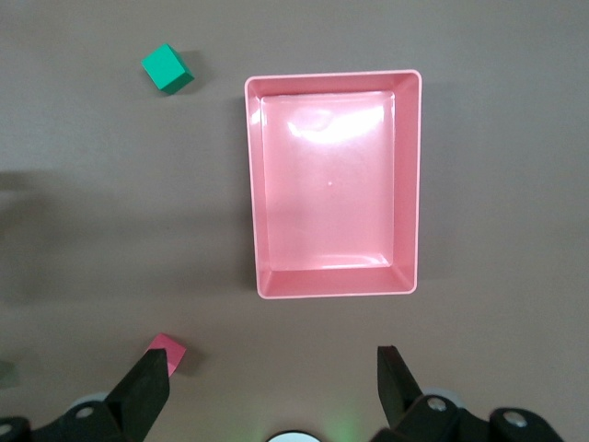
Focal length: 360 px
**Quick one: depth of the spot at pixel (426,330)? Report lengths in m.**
about 0.658 m

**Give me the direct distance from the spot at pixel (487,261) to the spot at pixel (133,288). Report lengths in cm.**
about 63.9 cm

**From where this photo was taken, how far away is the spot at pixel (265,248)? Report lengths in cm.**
about 60.2 cm

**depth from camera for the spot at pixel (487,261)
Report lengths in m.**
about 0.631 m

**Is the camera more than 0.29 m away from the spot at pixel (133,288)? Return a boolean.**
true

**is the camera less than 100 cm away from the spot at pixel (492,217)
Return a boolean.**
true

